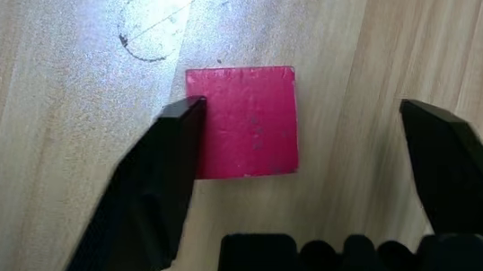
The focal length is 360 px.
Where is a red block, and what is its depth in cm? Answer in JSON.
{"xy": [251, 134], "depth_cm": 13.7}
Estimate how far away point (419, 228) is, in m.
0.167
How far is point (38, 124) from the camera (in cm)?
15.3
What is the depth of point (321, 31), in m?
0.161
